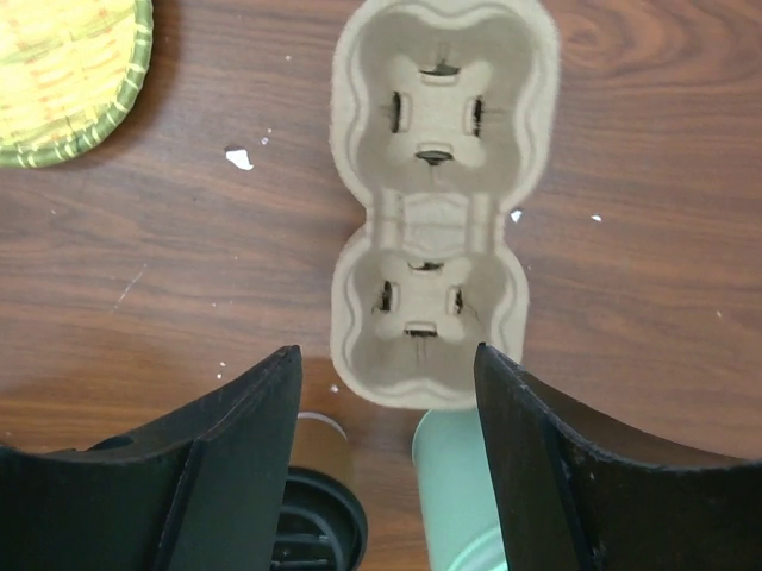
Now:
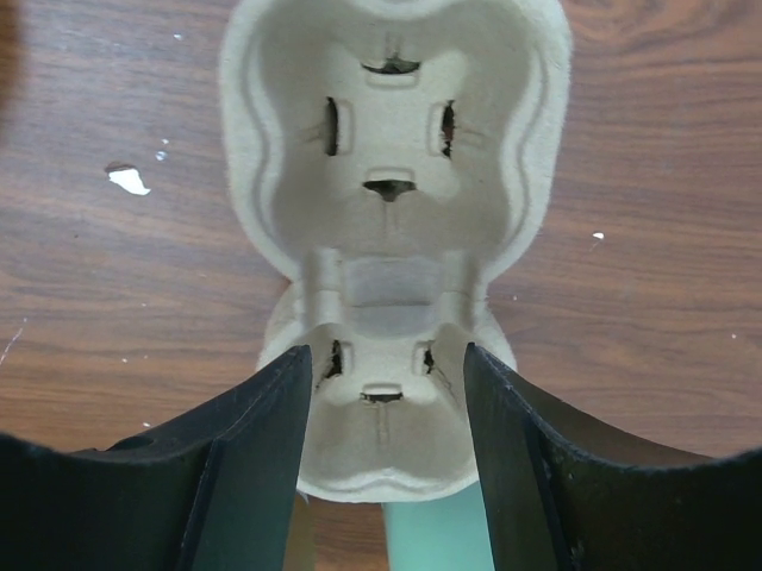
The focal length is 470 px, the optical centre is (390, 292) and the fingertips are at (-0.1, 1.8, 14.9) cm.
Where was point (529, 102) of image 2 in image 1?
[532, 83]
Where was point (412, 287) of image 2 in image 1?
[449, 228]
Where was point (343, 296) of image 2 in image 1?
[400, 226]
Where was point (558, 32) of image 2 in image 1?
[550, 36]
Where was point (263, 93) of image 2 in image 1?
[360, 73]
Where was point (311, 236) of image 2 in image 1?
[380, 180]
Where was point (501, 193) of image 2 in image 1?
[514, 147]
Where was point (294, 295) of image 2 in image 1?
[366, 219]
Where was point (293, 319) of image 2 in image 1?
[364, 236]
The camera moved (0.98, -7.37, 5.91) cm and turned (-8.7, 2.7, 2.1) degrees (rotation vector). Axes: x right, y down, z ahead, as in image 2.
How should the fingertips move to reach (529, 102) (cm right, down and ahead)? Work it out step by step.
Match in image 1: (532, 83)
Lens distortion: small
Without the rotation = (532, 83) rotated by (8.7, -2.7, -2.1) degrees = (510, -11)
Shift in y = -11 - 102 = -113 px
Pixels from centre = -11 - 292 = -303 px
Depth = (focal length * move down - pixels from centre * move ahead) / shift = (470 * (-7.37) - (-303) * 5.91) / (-113) = (-3463.9 - (-1790.73)) / (-113) = -1673.17 / (-113) = 14.8 cm
Right of the camera = (x - centre x) * depth / focal length = (529 - 390) * 14.8 / 470 = 4.4 cm
Down from the camera = (y - centre y) * depth / focal length = (102 - 292) * 14.8 / 470 = -6.0 cm
From the fingertips = (right, down, depth) - fingertips = (4.4, -6.0, 14.8) - (-0.1, 1.8, 14.9) = (4.5, -7.8, -0.1) cm
Between the fingers? no
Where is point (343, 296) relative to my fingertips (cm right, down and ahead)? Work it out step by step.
Match in image 1: (400, 226)
Lens distortion: small
Without the rotation = (400, 226) rotated by (8.7, -2.7, -2.1) degrees = (374, 151)
Shift in y = 151 - 296 = -145 px
Pixels from centre = 151 - 292 = -141 px
Depth = (focal length * move down - pixels from centre * move ahead) / shift = (470 * (-7.37) - (-141) * 5.91) / (-145) = (-3463.9 - (-833.31)) / (-145) = -2630.59 / (-145) = 18.1 cm
Right of the camera = (x - centre x) * depth / focal length = (343 - 390) * 18.1 / 470 = -1.8 cm
Down from the camera = (y - centre y) * depth / focal length = (296 - 292) * 18.1 / 470 = 0.2 cm
From the fingertips = (right, down, depth) - fingertips = (-1.8, 0.2, 18.1) - (-0.1, 1.8, 14.9) = (-1.7, -1.6, 3.2) cm
Between the fingers? no
